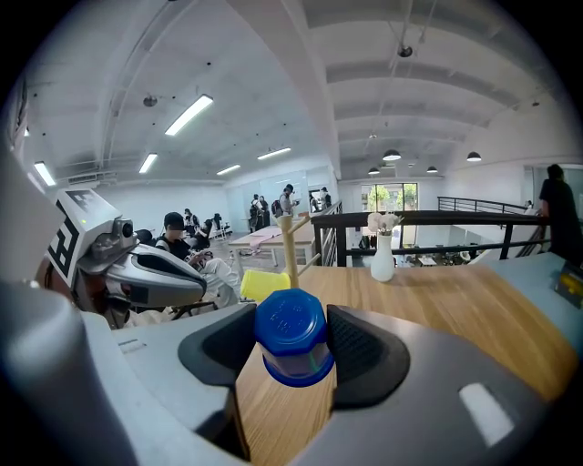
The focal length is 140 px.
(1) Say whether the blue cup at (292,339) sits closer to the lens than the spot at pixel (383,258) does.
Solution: Yes
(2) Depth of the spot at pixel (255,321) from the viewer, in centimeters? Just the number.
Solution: 8
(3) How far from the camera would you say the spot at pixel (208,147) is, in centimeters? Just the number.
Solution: 404
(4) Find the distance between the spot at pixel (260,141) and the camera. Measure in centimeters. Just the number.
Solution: 442
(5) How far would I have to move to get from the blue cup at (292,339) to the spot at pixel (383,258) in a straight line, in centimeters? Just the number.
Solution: 58
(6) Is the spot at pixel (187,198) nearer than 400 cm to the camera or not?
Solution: No
